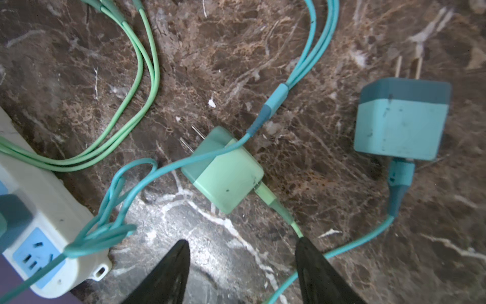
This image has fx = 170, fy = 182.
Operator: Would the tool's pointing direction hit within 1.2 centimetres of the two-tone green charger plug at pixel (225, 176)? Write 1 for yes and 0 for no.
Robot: 0
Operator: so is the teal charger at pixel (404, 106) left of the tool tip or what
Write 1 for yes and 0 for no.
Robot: 0
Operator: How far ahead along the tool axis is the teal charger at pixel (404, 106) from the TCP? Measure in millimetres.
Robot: Still 40 millimetres.
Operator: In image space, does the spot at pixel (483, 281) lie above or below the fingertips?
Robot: The spot at pixel (483, 281) appears below the fingertips in the camera image.
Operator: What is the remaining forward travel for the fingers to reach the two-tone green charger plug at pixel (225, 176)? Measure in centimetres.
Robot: Still 3.3 centimetres.
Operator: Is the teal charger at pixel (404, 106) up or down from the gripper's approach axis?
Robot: Go up.
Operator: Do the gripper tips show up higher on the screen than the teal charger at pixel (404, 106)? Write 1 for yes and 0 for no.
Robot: 0.
